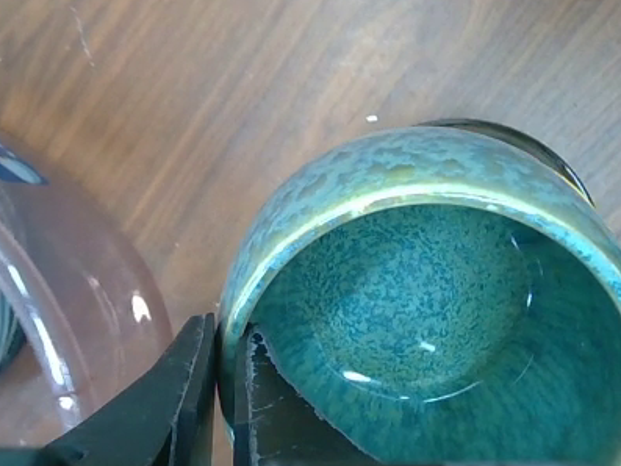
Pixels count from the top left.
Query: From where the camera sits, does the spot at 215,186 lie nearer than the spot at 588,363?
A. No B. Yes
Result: A. No
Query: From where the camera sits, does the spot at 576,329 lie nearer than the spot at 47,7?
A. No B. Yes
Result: B. Yes
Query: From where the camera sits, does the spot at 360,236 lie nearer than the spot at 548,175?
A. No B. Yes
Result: A. No
